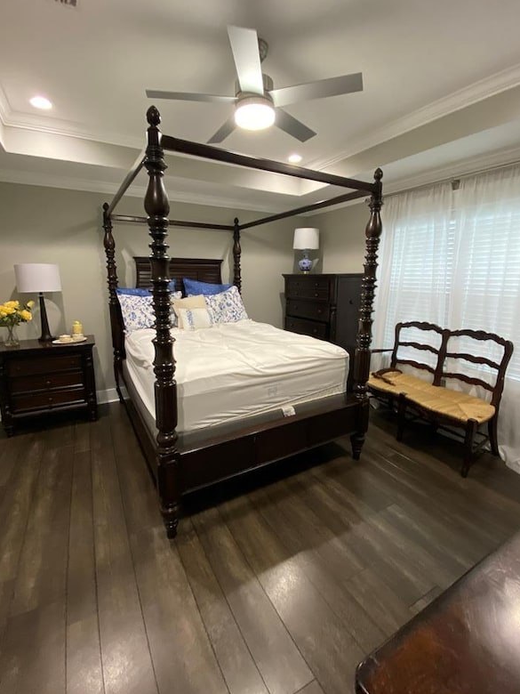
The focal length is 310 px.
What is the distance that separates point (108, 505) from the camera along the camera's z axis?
205 centimetres

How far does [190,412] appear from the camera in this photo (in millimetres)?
1850

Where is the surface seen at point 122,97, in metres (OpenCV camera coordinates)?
(-0.94, -1.71, 2.05)

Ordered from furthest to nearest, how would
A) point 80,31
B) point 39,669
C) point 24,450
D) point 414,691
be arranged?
1. point 24,450
2. point 80,31
3. point 39,669
4. point 414,691

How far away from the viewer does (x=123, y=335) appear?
3.39 meters

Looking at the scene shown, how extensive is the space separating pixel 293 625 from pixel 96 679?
2.56 ft

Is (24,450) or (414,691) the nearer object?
(414,691)

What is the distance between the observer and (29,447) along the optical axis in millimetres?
2646

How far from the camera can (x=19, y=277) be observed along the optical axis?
2.71m

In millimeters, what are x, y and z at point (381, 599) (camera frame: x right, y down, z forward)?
(568, 1175, 1521)

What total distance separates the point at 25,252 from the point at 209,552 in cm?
313

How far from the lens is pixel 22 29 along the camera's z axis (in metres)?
1.46

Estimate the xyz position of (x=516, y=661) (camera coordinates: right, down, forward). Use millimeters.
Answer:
(536, 656, 691)

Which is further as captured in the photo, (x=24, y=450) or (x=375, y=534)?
(x=24, y=450)

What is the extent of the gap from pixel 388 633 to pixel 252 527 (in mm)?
805

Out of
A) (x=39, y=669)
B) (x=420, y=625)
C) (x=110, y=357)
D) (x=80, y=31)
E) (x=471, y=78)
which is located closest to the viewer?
(x=420, y=625)

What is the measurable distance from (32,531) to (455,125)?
12.3ft

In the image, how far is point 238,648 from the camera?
4.33 ft

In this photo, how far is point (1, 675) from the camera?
47.1 inches

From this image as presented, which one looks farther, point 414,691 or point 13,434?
point 13,434

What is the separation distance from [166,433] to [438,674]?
136 centimetres

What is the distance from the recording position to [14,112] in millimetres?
2239

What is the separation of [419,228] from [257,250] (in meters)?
2.07
